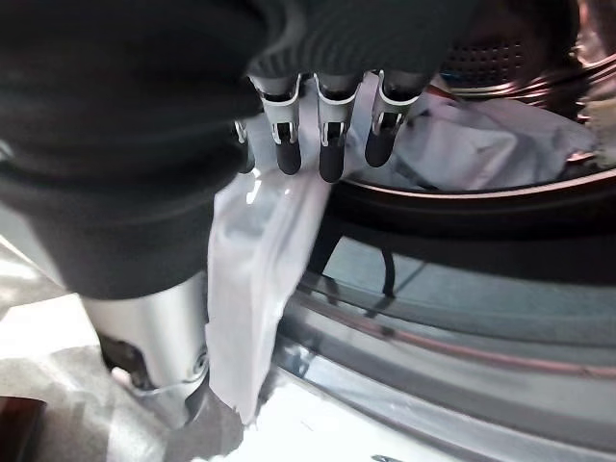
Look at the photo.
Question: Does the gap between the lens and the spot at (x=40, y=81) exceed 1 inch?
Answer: Yep

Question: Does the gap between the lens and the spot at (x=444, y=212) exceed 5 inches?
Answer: Yep

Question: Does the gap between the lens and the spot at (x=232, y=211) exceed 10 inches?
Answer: Nope

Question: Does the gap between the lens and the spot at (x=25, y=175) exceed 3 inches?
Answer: Nope

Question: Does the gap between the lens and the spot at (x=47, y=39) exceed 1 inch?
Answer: Yep

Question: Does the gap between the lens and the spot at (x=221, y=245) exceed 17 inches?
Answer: Nope

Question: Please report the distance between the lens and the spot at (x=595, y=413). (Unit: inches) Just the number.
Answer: 5.3

